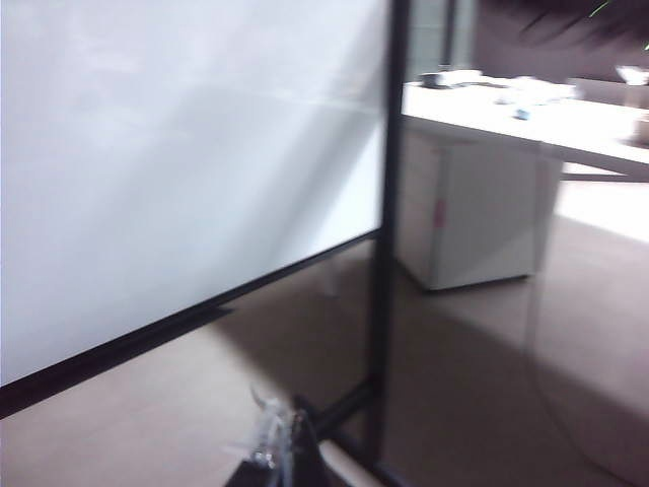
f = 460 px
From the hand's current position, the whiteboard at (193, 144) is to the left.
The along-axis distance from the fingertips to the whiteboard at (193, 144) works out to 0.399 meters.
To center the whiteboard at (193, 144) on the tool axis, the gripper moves 0.139 meters to the left and 0.060 meters down.
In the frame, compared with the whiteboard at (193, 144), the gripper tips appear lower.
